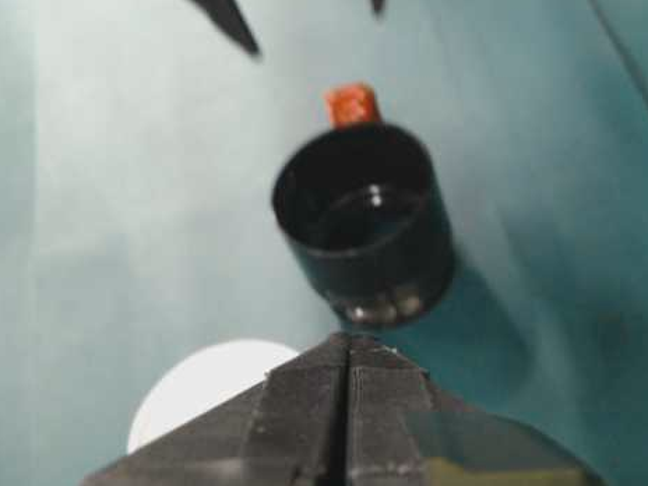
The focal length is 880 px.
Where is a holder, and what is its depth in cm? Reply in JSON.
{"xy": [363, 225], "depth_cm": 42.4}
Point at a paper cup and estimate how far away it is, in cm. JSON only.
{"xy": [200, 386], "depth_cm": 33.9}
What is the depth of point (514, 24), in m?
0.487
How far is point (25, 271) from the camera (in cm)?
48.4
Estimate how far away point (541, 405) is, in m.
0.370
